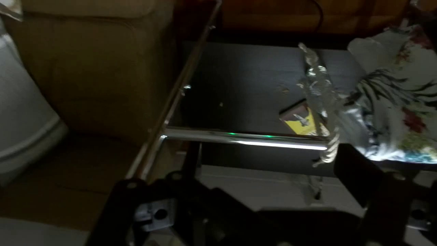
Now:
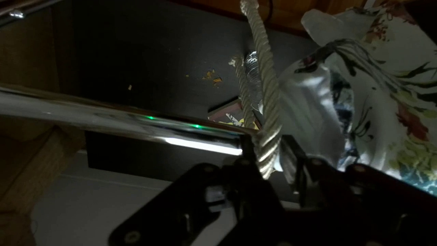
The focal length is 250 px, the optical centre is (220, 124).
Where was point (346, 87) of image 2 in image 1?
[368, 114]
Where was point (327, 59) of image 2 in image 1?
[359, 99]
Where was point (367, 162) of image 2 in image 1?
[385, 147]
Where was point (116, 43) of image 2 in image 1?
[210, 76]
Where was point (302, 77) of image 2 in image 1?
[347, 108]
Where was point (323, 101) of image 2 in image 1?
[358, 120]
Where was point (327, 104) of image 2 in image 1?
[360, 121]
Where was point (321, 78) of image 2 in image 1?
[356, 109]
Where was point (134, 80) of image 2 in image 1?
[224, 98]
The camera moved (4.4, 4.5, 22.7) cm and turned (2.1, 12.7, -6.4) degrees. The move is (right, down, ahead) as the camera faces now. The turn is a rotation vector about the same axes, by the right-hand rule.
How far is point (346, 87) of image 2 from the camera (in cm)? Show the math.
Match in image 1: (368, 114)
Lens distortion: small
Corrected for the turn = (368, 114) rotated by (-2.1, -12.7, 6.4) degrees = (301, 136)
Disparity in y = 136 - 87 = 49 px
Pixels from centre = 136 - 124 = 12 px
Depth = (focal length * move down - pixels from centre * move ahead) / disparity = (250 * 4.5 - 12 * 22.7) / 49 = (1125 - 272.4) / 49 = 852.6 / 49 = 17.4 cm
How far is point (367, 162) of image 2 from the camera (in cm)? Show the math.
Match in image 1: (385, 147)
Lens distortion: small
Corrected for the turn = (385, 147) rotated by (-2.1, -12.7, 6.4) degrees = (312, 167)
Disparity in x = 312 - 367 = -55 px
Pixels from centre = 312 - 220 = 92 px
Depth = (focal length * move right - pixels from centre * move ahead) / disparity = (250 * 4.4 - 92 * 22.7) / (-55) = (1100 - 2088.4) / (-55) = -988.4 / (-55) = 18.0 cm
